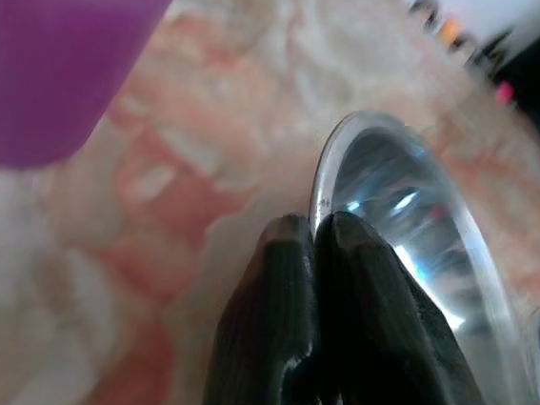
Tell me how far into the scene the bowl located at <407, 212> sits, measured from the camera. About 19.4 cm
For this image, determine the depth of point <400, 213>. About 19.4 cm
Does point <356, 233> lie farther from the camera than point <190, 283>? No
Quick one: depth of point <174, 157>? About 17.6 cm
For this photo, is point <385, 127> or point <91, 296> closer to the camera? Point <91, 296>
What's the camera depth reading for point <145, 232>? About 14.8 cm
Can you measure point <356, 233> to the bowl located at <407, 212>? About 12.3 cm
